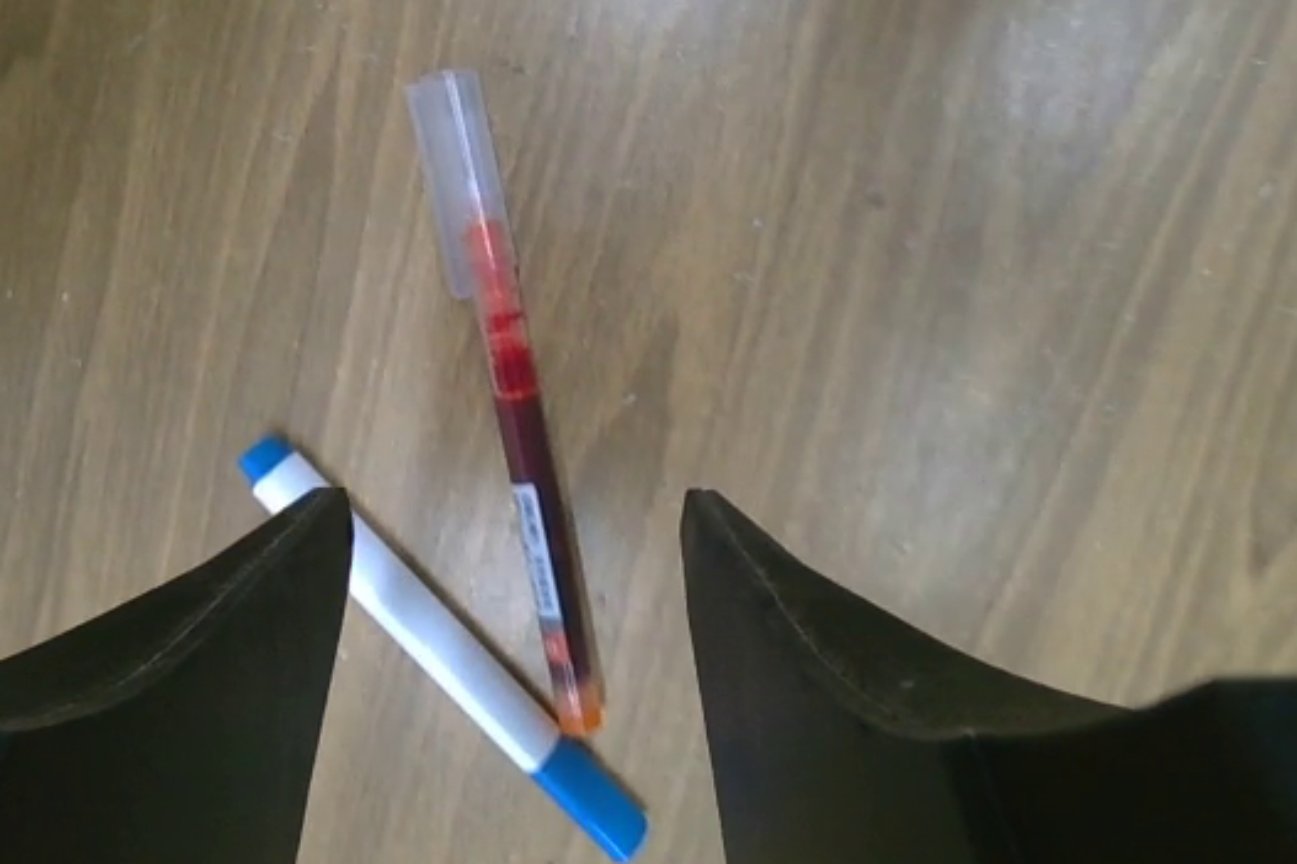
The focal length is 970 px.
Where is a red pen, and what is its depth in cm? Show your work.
Position in the image: (446, 97)
Edges: (439, 72), (579, 734)
Size in pixels = sqrt((579 - 439)^2 + (734 - 72)^2) = 677 px
True size: about 14.2 cm
Distance from the camera = focal length * true size / size in pixels = 970 * 14.2 / 677 = 20.3 cm
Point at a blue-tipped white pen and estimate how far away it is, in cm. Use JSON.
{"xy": [387, 587], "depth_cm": 21.1}
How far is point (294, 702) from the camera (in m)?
0.12
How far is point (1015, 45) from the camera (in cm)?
18.2
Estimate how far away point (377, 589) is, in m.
0.21
